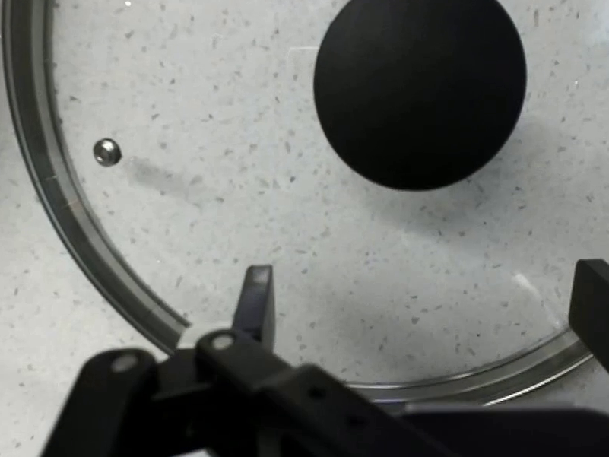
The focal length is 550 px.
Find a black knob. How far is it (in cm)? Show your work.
Position in the image: (420, 69)
Edges: (314, 80), (526, 80)
Size in the image = 526 − 314 = 212 px
Real size ≈ 5.7 cm
Depth = focal length × real size / size in the image = 550 × 5.7 / 212 = 14.8 cm
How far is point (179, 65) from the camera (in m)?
0.212
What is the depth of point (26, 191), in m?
0.225
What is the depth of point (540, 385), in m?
0.242
